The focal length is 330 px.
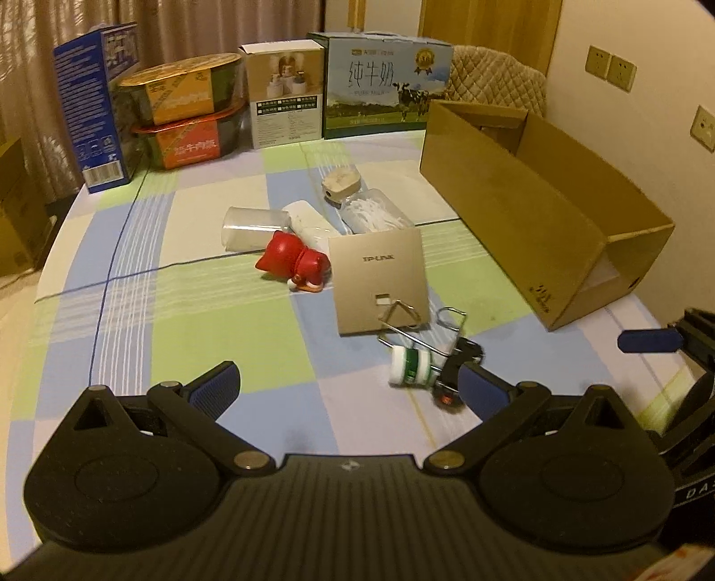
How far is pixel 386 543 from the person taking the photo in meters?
0.039

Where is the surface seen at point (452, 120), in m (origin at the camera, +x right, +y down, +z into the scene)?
(0.137, -0.216, 0.391)

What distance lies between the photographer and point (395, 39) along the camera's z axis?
1.586 feet

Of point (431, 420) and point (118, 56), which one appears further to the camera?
point (118, 56)

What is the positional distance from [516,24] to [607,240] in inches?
33.08

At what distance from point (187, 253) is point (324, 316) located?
0.612ft

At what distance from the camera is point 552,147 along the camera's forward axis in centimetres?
45.2

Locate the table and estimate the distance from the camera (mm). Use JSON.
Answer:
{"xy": [187, 339], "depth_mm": 284}

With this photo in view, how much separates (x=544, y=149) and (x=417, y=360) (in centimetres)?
46.2

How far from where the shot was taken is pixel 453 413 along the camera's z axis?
0.250 meters

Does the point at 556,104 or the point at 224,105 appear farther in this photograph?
the point at 556,104

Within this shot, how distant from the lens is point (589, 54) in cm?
59.9

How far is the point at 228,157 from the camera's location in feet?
1.716

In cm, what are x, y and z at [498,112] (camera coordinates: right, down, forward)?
(24.6, -28.2, 46.1)

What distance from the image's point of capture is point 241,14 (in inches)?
39.28

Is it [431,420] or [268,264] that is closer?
[431,420]

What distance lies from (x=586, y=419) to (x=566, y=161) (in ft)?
1.708

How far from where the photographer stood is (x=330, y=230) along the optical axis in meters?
0.382
